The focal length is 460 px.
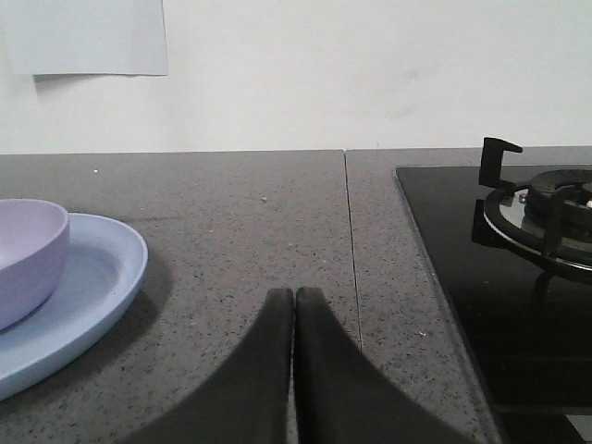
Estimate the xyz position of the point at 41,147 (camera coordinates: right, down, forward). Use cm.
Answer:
(-39.1, -9.1, 70.3)

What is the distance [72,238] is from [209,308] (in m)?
0.15

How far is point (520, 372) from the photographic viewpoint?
0.23 m

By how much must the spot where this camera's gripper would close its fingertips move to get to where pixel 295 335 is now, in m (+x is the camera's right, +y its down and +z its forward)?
(0.000, -0.003, -0.023)

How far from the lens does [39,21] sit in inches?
24.27

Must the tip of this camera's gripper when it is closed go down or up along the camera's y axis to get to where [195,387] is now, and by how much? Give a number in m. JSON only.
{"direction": "down", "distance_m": 0.063}

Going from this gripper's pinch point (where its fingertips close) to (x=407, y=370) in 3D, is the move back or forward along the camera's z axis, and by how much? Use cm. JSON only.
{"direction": "forward", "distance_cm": 11.9}

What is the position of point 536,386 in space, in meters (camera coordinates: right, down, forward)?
(0.118, 0.088, 0.226)

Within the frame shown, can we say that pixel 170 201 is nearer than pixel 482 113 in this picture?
Yes

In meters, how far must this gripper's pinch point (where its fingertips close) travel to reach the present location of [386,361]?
0.15

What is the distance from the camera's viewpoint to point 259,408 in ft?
0.21

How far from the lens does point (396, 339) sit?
10.30 inches

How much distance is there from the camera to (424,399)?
22.1cm

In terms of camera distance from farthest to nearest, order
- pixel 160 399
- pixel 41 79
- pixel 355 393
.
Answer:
pixel 41 79 > pixel 160 399 > pixel 355 393

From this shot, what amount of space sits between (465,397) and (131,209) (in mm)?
379

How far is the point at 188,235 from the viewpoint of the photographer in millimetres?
414

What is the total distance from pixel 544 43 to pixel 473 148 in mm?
159

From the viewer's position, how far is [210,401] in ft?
0.22

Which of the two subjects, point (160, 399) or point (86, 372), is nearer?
point (160, 399)

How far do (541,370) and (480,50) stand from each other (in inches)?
19.53

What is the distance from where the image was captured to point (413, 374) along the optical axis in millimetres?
238

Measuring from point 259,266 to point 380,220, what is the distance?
132 millimetres

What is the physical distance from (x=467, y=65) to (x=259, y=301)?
481mm

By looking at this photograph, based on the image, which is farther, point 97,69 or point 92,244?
point 97,69

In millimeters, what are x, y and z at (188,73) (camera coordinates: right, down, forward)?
(-153, -189, 648)

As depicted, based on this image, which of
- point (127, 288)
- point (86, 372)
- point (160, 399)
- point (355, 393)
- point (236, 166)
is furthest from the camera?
point (236, 166)

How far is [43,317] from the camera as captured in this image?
0.964 feet
